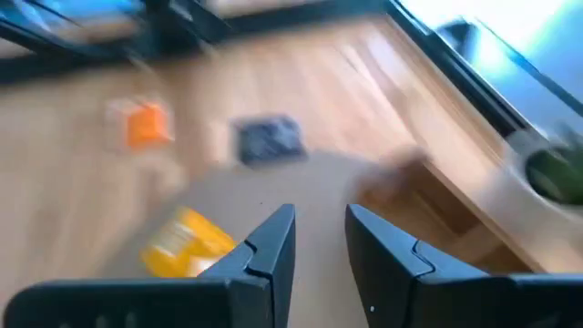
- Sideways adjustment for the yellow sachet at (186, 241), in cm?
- left: 11.3 centimeters
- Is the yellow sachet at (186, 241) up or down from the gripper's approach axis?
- down
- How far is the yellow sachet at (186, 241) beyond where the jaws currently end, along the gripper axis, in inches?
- ~5.3 inches
